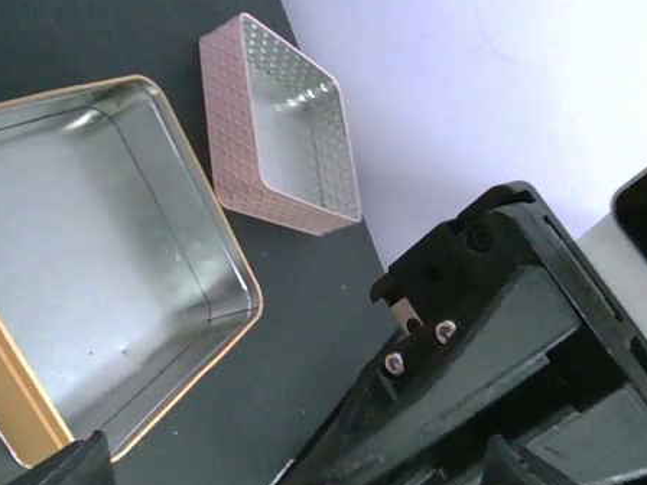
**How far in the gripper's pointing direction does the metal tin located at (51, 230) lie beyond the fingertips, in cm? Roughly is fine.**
25 centimeters.

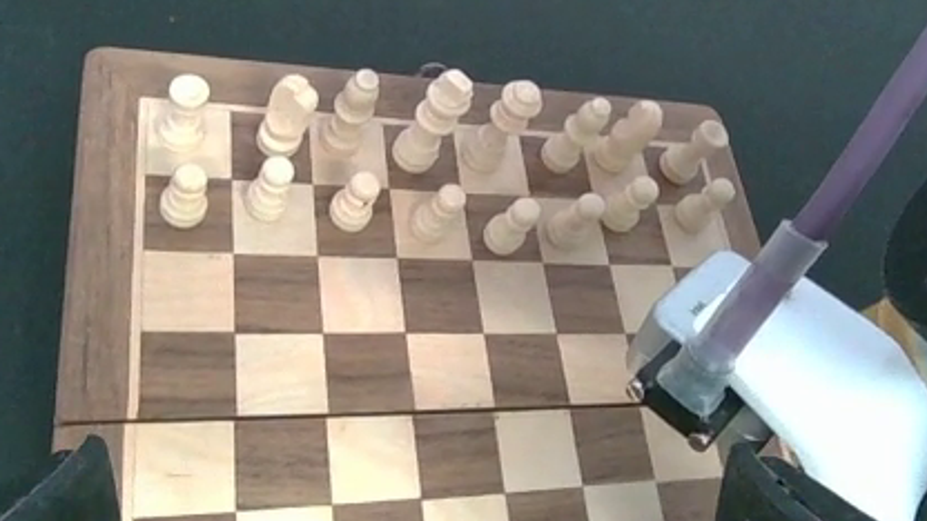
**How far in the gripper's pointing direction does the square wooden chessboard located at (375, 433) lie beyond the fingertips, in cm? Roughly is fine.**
16 centimeters.

